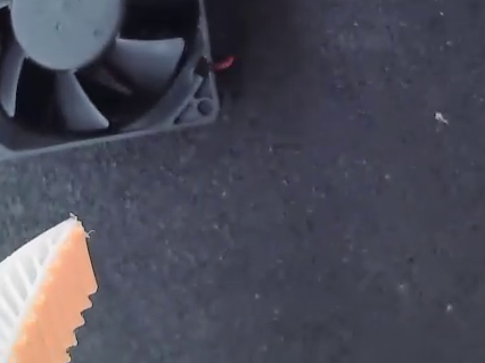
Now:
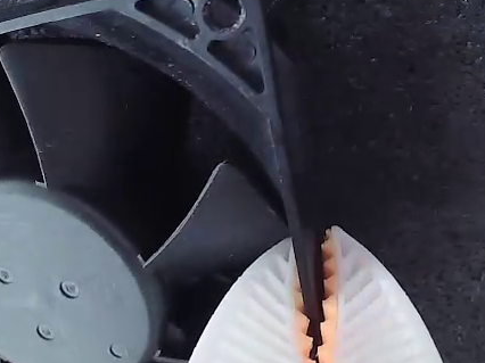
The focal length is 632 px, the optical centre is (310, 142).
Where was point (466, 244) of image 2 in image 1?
[332, 8]
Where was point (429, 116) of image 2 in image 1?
out of view
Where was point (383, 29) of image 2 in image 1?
out of view
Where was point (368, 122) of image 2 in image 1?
out of view
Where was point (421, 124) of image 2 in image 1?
out of view
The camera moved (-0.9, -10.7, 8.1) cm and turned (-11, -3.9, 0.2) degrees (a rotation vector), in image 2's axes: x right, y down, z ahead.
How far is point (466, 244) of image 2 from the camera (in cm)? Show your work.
Match in image 1: (332, 8)
Lens distortion: too large to triangulate
Depth by eye ≈ 12.1 cm
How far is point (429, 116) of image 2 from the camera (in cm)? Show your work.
Match in image 1: out of view, so can't triangulate
Depth by eye ≈ 11.1 cm
